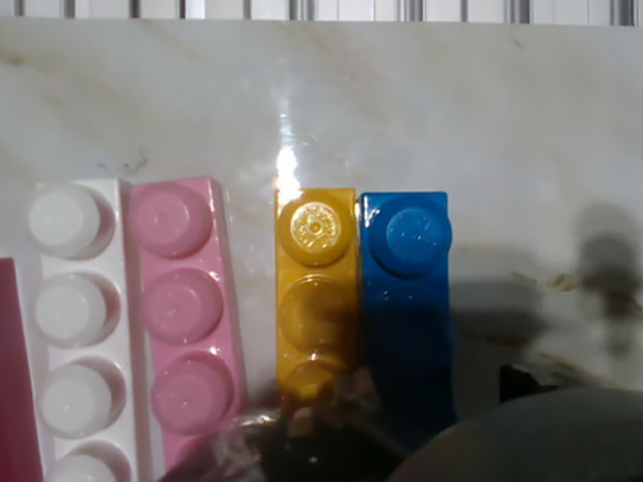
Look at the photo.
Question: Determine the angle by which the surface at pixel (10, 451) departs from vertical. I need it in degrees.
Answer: 4

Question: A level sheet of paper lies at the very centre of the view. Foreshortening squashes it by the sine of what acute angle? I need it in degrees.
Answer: 88

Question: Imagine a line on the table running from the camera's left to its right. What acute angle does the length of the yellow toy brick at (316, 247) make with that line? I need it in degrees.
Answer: 90

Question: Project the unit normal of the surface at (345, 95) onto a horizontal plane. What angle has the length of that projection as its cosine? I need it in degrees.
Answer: 90

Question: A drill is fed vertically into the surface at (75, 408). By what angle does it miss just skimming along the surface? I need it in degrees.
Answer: 86

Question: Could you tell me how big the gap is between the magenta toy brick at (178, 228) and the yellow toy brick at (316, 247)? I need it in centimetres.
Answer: 1.3

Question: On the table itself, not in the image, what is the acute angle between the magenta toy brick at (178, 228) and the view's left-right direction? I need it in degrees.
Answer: 82

